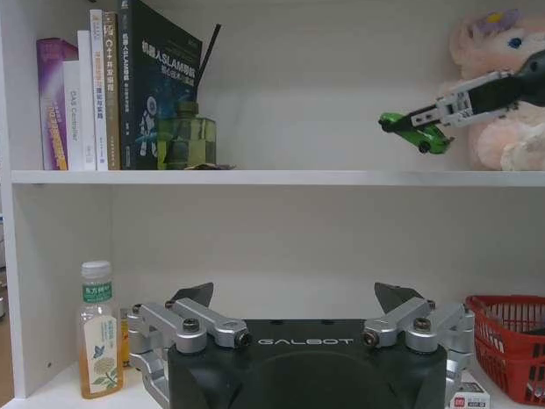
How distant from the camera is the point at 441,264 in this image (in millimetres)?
662

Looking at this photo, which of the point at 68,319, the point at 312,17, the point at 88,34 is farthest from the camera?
the point at 312,17

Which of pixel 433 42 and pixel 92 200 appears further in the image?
pixel 92 200

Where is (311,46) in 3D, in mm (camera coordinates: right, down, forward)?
(74, -302, 660)

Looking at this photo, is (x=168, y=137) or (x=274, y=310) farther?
(x=274, y=310)

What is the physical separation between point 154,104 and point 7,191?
247 mm

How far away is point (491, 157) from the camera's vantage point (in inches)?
19.02

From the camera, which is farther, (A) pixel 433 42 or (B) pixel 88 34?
(A) pixel 433 42

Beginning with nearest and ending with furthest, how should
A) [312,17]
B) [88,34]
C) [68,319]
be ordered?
1. [88,34]
2. [68,319]
3. [312,17]

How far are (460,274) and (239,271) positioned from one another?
43.6cm

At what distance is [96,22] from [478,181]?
579 mm

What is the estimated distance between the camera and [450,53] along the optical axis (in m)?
0.592

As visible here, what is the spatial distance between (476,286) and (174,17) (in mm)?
793

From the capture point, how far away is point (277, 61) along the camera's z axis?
0.671m

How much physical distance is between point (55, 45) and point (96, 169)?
0.202 meters

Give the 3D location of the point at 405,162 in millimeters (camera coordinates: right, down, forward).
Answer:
(253, -79, 655)

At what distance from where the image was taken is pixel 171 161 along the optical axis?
588 mm

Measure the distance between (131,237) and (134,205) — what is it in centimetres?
6.9

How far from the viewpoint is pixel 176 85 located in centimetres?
62.8

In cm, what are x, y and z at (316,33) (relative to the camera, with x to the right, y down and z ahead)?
(8.3, -32.4, 65.7)

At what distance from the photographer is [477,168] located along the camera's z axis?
56.4 cm

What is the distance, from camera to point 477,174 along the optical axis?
1.366 ft

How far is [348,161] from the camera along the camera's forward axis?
26.30 inches
